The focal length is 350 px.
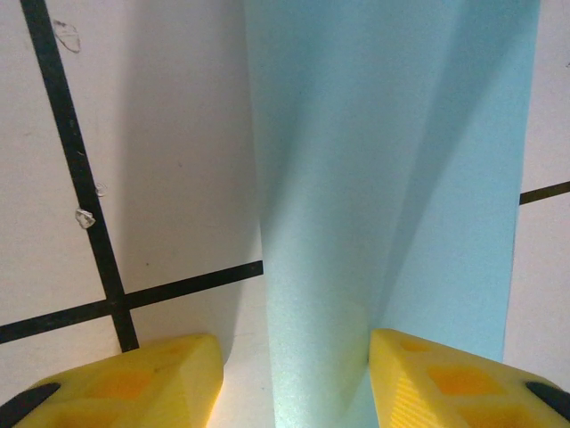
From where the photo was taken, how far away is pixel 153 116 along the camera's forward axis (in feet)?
0.244

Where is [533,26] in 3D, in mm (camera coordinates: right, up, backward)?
(74, 56, -103)

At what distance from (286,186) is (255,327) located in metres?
0.038

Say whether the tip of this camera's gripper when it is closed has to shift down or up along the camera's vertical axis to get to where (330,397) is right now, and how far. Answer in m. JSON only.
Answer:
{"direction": "down", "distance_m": 0.021}

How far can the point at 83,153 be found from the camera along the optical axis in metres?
0.071

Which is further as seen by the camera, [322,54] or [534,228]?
[534,228]

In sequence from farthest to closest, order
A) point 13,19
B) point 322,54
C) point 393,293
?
point 393,293 > point 322,54 > point 13,19

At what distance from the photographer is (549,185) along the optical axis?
0.120 m

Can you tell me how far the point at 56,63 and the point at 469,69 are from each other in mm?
102

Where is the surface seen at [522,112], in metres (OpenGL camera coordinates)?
(0.075, 0.032, -0.109)

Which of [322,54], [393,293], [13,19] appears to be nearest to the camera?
[13,19]

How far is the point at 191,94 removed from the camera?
0.076 metres

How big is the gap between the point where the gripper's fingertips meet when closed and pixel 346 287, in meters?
0.023

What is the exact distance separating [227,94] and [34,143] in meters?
0.040

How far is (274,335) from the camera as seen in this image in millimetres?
96

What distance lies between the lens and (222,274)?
0.286 ft

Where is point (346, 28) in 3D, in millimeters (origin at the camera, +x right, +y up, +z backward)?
(15, 45, -84)

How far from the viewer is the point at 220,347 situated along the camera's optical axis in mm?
91

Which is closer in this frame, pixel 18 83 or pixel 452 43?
pixel 18 83

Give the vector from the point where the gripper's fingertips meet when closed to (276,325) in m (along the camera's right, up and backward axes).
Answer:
(-0.003, 0.005, -0.002)

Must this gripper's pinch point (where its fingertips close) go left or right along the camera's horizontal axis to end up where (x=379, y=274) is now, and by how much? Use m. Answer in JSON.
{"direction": "right", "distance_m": 0.027}

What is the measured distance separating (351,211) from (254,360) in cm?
4.8

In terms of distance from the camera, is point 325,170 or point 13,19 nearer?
point 13,19

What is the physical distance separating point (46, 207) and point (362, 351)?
92 mm

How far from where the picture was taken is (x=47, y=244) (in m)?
0.073

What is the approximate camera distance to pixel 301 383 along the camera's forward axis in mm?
103
